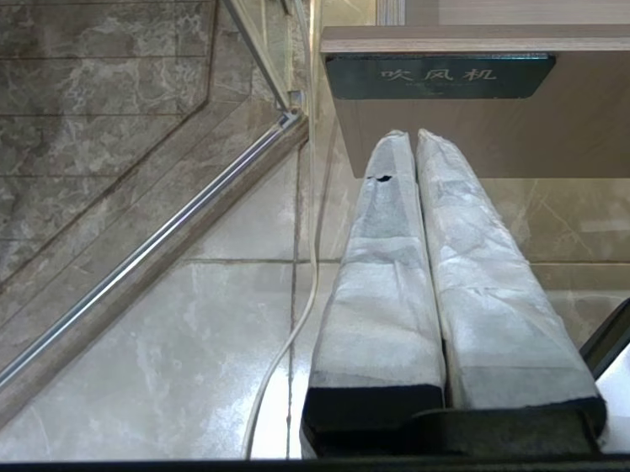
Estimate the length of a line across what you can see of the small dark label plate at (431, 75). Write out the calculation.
True span ~ 10.2 cm
Edges: (328, 76), (547, 75)
Span in the image = sqrt((547 - 328)**2 + (76 - 75)**2) = 219 px
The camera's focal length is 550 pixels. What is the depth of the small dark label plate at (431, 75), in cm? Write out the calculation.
Depth = focal length * true span / span in the image = 550 * 10.2 / 219 = 25.6 cm
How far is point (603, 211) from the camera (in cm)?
62.9
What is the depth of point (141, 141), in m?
0.650
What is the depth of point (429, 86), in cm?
26.3
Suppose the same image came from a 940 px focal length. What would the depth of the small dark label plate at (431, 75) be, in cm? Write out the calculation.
Depth = focal length * true span / span in the image = 940 * 10.2 / 219 = 43.8 cm
